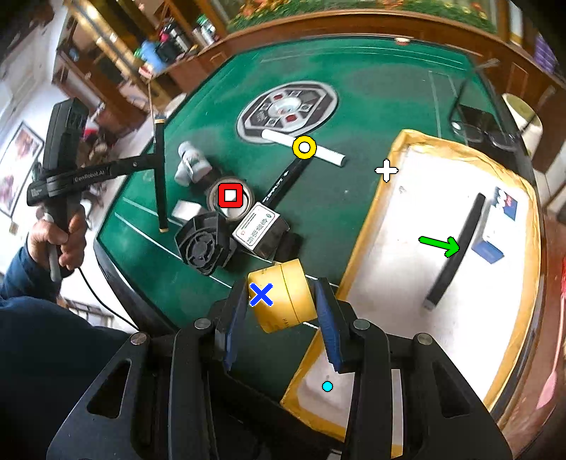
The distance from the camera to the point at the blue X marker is 11.6 centimeters.
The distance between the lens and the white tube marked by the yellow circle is 28.0 centimeters.
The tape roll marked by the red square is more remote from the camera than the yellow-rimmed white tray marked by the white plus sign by 7.3 centimeters.
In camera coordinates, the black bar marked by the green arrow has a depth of 16.2 centimeters.
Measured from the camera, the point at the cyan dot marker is 16.4 centimeters away.
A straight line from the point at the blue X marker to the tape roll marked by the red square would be 16.6 centimeters long.
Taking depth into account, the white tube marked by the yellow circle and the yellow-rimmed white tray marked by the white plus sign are 13.1 centimeters apart.
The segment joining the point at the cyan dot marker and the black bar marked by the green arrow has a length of 18.1 centimeters.
